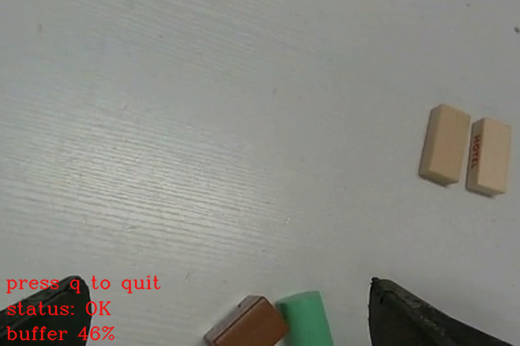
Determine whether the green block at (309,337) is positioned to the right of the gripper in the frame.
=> Yes.
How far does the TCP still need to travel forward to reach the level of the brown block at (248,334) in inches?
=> About 2.8 inches.
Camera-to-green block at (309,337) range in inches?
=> About 13.3 inches.
